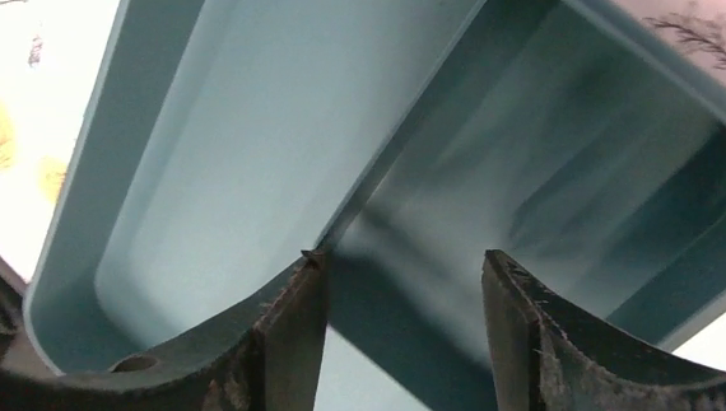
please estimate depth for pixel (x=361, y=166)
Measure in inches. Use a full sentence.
The camera sees pixel (x=361, y=166) at a depth of 6.4 inches.

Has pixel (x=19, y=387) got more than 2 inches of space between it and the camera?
no

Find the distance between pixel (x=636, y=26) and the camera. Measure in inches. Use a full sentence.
Relative to the camera, pixel (x=636, y=26) sits at a depth of 4.0 inches.

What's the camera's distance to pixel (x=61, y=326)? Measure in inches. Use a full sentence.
The distance from the camera to pixel (x=61, y=326) comes out to 9.0 inches.

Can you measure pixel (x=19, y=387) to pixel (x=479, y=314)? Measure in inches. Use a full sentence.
distance from pixel (x=19, y=387) to pixel (x=479, y=314) is roughly 5.4 inches

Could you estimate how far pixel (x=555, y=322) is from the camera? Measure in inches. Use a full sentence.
Pixel (x=555, y=322) sits 3.5 inches from the camera.

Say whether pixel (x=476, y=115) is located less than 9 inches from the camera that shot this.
yes

